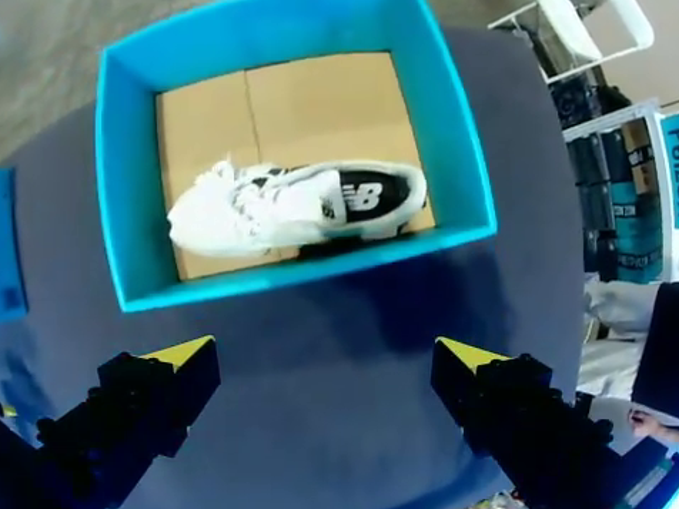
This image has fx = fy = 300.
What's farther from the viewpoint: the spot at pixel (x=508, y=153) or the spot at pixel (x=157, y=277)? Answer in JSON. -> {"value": "spot at pixel (x=508, y=153)"}
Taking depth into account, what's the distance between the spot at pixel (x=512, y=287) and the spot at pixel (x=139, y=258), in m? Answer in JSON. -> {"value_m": 0.513}
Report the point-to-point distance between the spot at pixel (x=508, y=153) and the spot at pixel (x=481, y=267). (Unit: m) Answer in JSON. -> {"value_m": 0.186}
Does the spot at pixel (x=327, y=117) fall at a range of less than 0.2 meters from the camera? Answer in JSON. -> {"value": false}
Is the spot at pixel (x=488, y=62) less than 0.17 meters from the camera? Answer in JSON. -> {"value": false}
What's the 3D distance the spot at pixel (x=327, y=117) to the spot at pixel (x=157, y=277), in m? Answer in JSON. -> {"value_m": 0.295}
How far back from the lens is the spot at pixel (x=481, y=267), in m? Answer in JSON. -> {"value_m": 0.410}
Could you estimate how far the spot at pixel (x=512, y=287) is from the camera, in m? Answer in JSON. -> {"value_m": 0.418}
